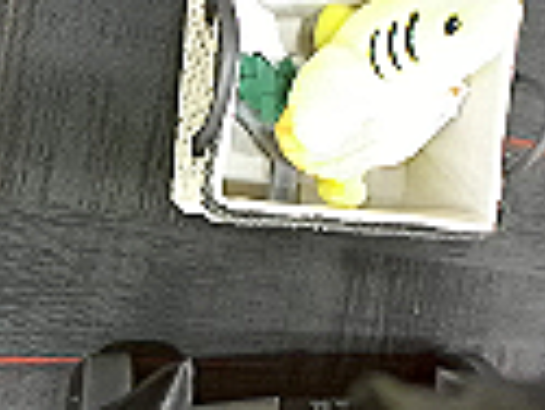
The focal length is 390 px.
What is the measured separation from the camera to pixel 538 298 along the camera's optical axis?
0.850 metres

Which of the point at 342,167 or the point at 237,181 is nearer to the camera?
the point at 342,167

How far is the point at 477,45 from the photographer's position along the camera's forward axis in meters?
0.391

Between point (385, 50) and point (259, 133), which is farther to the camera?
point (259, 133)

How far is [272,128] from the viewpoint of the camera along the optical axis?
1.651 feet

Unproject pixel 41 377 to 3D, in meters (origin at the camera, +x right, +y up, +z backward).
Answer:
(-0.287, -0.215, -0.457)

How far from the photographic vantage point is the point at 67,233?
1.511 feet

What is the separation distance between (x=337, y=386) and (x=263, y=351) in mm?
157

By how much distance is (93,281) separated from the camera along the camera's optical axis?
47.7 cm

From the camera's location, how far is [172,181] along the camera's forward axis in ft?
1.678

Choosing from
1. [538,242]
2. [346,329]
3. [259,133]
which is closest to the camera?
[259,133]

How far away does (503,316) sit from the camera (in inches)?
31.84

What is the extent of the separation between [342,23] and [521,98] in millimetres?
502

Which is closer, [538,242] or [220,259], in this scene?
[220,259]

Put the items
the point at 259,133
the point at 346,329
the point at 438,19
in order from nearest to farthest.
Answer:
the point at 438,19 < the point at 259,133 < the point at 346,329

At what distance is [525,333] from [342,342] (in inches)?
17.64

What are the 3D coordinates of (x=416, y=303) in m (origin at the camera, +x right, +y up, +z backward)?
(0.254, -0.175, -0.712)

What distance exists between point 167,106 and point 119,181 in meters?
0.114

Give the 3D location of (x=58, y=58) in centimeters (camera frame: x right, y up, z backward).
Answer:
(-25.0, 17.2, -44.2)

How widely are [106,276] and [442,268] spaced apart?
576 mm

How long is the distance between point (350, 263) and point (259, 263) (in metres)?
0.162

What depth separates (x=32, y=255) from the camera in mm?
445

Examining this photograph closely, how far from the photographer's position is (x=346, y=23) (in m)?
0.432
